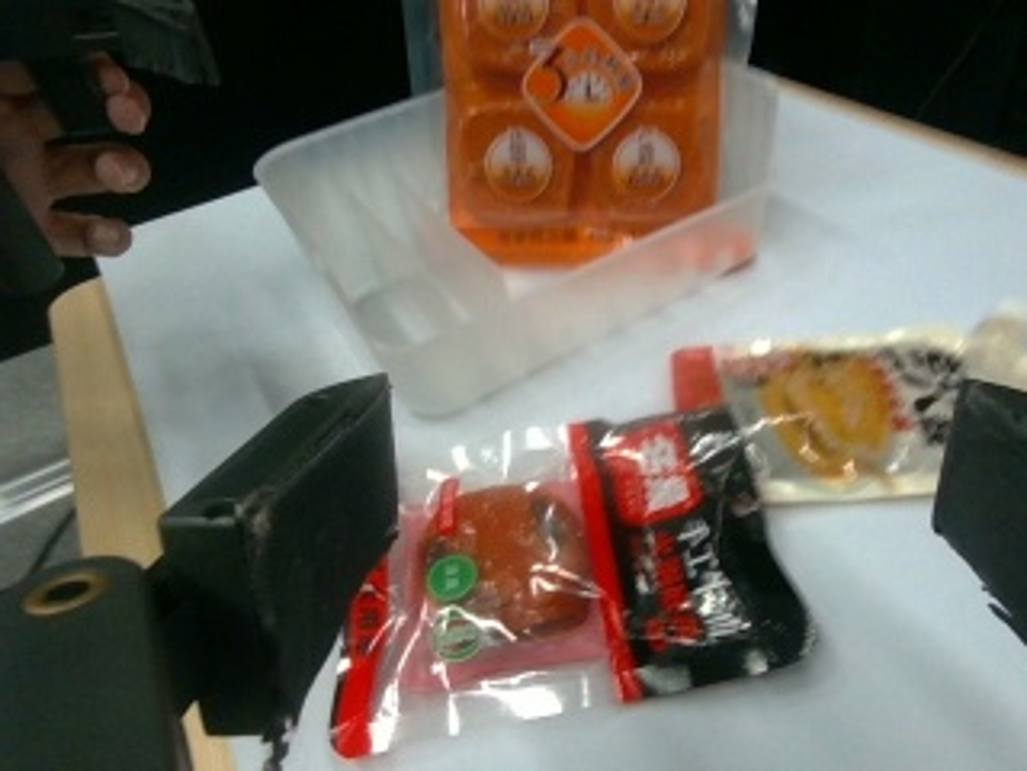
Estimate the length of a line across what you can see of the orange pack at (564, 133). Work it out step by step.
Real size ≈ 14.4 cm
Edge pixels: (447, 133), (717, 133)
Size in pixels = 717 - 447 = 270 px
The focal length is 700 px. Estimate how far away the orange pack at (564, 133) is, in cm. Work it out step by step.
Depth = focal length · real size / size in pixels = 700 · 14.4 / 270 = 37.3 cm
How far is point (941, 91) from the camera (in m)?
1.443
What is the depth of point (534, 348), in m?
0.325
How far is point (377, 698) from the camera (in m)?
0.221
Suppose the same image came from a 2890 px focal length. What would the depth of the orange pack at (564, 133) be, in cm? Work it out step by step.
Depth = focal length · real size / size in pixels = 2890 · 14.4 / 270 = 154.1 cm
